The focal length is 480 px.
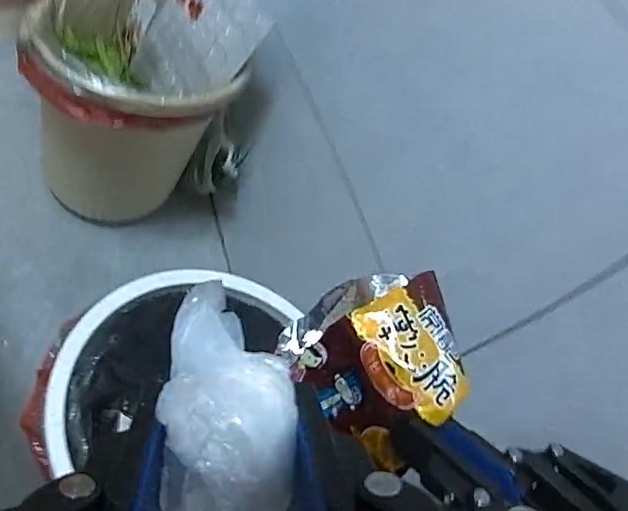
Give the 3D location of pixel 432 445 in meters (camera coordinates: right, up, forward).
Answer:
(0.048, -0.072, 0.171)

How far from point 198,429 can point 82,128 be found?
46.6cm

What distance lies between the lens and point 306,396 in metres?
0.116

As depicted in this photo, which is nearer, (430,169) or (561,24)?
(561,24)

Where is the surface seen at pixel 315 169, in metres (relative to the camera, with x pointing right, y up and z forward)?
(0.003, 0.094, 0.519)

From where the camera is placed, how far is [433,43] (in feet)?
1.192

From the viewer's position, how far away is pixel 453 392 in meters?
0.189

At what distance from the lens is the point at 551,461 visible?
0.182 m

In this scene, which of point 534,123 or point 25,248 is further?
point 25,248

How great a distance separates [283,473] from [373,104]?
1.277 ft

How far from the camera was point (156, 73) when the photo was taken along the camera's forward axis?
55.7 centimetres

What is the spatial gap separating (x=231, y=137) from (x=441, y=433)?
588 millimetres

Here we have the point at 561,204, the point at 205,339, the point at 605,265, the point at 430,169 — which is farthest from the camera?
the point at 430,169

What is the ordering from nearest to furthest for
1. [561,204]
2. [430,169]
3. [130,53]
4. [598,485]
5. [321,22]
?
[598,485], [561,204], [430,169], [321,22], [130,53]

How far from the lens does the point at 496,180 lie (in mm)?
328

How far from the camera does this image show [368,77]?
1.428ft

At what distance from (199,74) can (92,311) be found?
1.075ft

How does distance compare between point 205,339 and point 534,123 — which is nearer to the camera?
point 205,339

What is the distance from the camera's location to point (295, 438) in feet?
0.338

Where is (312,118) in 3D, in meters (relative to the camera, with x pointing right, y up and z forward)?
(0.002, 0.151, 0.516)

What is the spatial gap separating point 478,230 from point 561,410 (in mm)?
144

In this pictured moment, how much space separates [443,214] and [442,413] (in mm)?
216

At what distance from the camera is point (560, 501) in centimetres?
16.2
